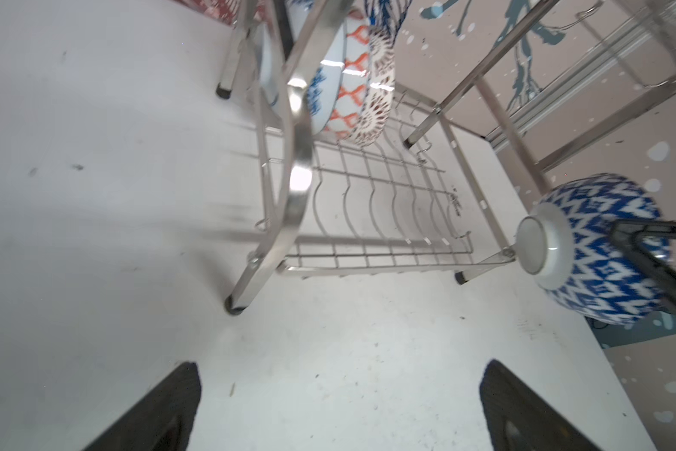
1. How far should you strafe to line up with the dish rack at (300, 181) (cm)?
1.7 centimetres to the left
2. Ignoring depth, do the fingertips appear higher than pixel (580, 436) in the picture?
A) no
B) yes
B)
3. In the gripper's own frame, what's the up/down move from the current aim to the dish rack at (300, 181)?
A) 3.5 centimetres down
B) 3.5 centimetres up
B)
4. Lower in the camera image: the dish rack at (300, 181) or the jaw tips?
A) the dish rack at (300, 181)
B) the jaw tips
B)
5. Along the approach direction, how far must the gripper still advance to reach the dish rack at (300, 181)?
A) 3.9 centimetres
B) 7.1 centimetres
B)
